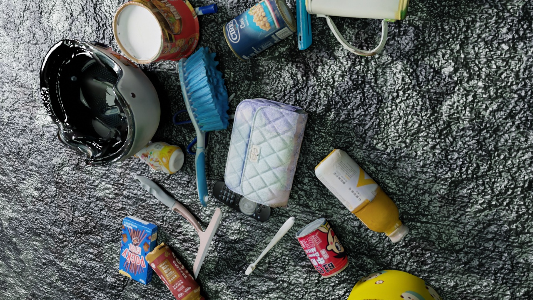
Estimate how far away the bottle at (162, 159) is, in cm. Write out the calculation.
Edge pixels: (136, 153), (182, 166)
Physical span ≈ 10.4 cm
Span in the image = √((182 − 136)² + (166 − 153)²) = 48 px
Focal length ≈ 380 px
Distance = focal length × physical span / span in the image = 380 × 10.4 / 48 = 82.3 cm
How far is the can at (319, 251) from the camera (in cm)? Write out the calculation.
Edge pixels: (309, 223), (338, 273)
Physical span ≈ 11.0 cm
Span in the image = √((338 − 309)² + (273 − 223)²) = 58 px
Distance = focal length × physical span / span in the image = 380 × 11.0 / 58 = 72.1 cm
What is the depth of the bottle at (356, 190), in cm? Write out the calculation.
Edge pixels: (324, 158), (403, 237)
Physical span ≈ 19.8 cm
Span in the image = √((403 − 324)² + (237 − 158)²) = 112 px
Distance = focal length × physical span / span in the image = 380 × 19.8 / 112 = 67.2 cm
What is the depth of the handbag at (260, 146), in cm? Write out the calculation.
Edge pixels: (274, 101), (252, 200)
Physical span ≈ 19.4 cm
Span in the image = √((274 − 252)² + (200 − 101)²) = 101 px
Distance = focal length × physical span / span in the image = 380 × 19.4 / 101 = 73.0 cm
